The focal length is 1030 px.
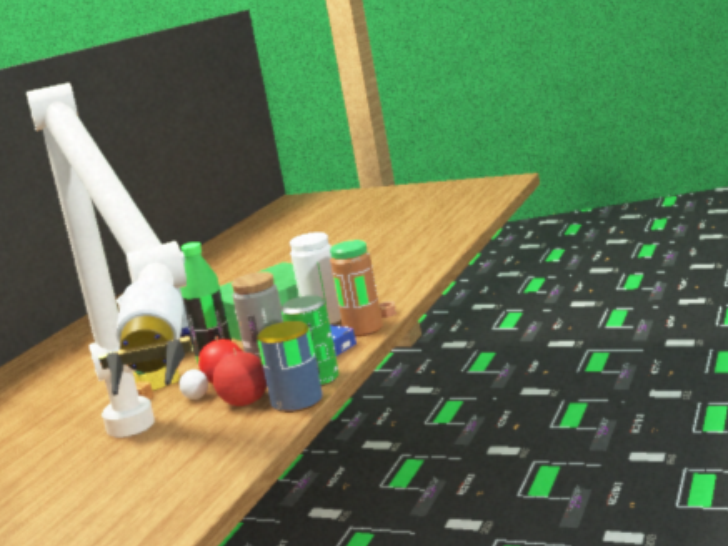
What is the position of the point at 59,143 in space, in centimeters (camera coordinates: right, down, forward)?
(-40.1, -16.9, 132.7)

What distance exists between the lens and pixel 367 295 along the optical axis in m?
1.667

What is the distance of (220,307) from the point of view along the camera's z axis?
166.8 cm

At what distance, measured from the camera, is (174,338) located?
1.087 m

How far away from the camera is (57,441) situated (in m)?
1.484

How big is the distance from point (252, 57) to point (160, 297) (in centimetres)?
175.3

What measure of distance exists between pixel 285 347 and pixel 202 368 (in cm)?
20.7

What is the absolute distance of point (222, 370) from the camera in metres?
1.470

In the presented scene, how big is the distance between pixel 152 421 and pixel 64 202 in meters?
0.340

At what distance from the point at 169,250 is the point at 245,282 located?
0.395m

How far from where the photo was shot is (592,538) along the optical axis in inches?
86.25

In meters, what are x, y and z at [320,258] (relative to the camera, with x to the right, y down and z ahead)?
(-0.072, -0.024, 1.725)

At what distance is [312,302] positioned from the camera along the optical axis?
1503mm

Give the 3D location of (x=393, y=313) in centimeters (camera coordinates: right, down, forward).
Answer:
(5.0, 6.8, 175.9)

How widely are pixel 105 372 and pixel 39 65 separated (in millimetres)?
813

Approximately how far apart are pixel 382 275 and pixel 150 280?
2.987 feet

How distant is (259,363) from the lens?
1483 millimetres

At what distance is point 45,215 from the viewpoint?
1.974 m
